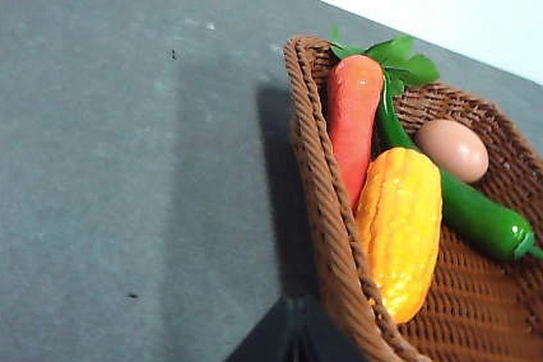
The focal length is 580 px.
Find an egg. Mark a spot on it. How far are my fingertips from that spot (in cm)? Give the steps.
Where the fingertips would meet: at (301, 311), depth ~ 12.3 cm
Egg: at (453, 149), depth ~ 43.7 cm
Ahead = object depth - fingertip depth = 43.7 - 12.3 = 31.4 cm
Right of the fingertips ~ 11.7 cm
Down from the fingertips ~ -4.7 cm
Distance = sqrt(ahead**2 + right**2 + down**2) = sqrt(31.4**2 + 11.7**2 + (-4.7)**2) = 33.8 cm
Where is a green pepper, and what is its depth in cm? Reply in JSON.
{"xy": [472, 213], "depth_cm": 38.2}
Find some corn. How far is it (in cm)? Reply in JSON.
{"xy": [399, 230], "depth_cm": 29.3}
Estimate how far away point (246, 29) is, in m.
0.580
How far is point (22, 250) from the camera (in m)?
0.262
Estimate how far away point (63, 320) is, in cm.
24.2
